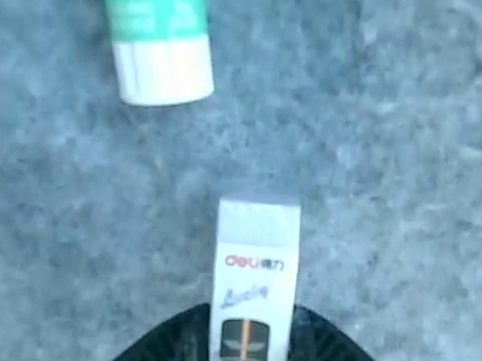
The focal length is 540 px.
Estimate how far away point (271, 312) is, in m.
0.12
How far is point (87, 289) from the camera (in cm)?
15.1
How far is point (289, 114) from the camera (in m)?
0.13
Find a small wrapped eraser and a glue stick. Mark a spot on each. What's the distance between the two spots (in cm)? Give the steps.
Small wrapped eraser: at (251, 325), depth ~ 11.9 cm
Glue stick: at (148, 10), depth ~ 10.6 cm
Difference across the image ~ 6.7 cm
Depth difference = 11.9 - 10.6 = 1.3 cm
Total distance = sqrt(difference across the image**2 + depth difference**2) = sqrt(6.7**2 + 1.3**2) = 6.8 cm
